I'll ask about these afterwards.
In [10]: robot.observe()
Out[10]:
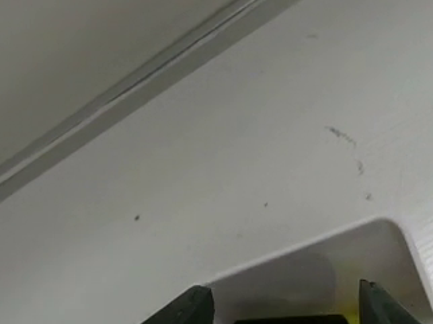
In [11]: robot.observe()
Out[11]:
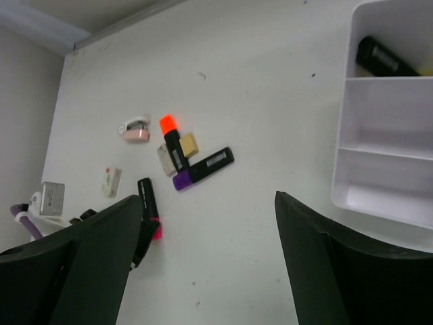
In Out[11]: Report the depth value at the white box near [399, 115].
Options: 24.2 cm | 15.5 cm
24.2 cm
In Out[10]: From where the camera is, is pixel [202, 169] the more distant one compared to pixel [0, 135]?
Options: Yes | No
No
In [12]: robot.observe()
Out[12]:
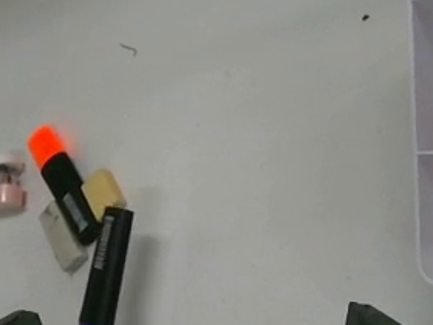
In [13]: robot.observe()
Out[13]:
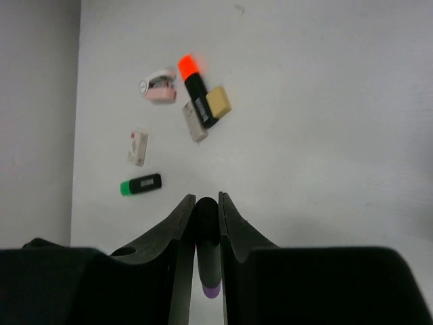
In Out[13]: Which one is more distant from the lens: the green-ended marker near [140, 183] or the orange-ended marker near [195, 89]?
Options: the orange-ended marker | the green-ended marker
the green-ended marker
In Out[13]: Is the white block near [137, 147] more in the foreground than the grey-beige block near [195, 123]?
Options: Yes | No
No
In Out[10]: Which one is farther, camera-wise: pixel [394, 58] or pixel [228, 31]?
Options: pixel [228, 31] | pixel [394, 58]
pixel [228, 31]
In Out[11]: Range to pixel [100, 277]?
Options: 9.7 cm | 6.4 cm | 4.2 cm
9.7 cm
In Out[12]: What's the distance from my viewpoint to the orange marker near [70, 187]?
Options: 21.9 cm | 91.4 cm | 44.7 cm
44.7 cm
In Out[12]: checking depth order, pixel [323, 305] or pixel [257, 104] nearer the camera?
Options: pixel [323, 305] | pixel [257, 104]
pixel [323, 305]
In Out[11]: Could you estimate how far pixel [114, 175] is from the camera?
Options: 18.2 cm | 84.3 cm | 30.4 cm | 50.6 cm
50.6 cm
